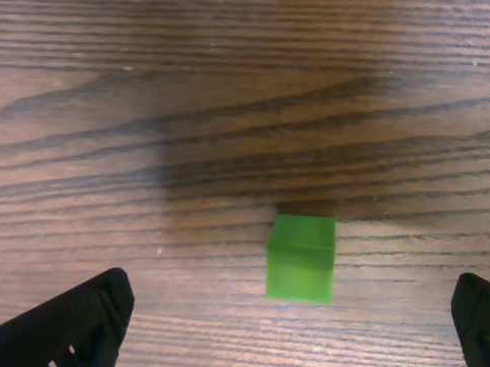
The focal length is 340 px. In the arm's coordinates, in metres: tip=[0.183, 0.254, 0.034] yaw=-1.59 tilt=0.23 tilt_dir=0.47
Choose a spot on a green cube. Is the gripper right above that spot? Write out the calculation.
Green cube: at (300, 258)
Spot straight below the gripper: (299, 250)
Error right in the image: about 0.000 m
Error up in the image: about -0.003 m
Image right, in the arm's axes = (cos(yaw), sin(yaw)) = (cos(-1.59), sin(-1.59)) = (-0.019, -1.000)
Image up, in the arm's axes = (-sin(yaw), cos(yaw)) = (1.000, -0.019)
Move = error right * image right + error up * image up = 0.000 * (-0.019, -1.000) + (-0.003) * (1.000, -0.019) = (-0.003, 0.000) m
New position = tip + move = (0.183, 0.254) + (-0.003, 0.000) = (0.180, 0.254) m
Length of the move = sqrt((-0.003)^2 + 0.000^2) = 0.003 m
Lined up (within 0.02 m)? 0.003 < 0.02, so yes
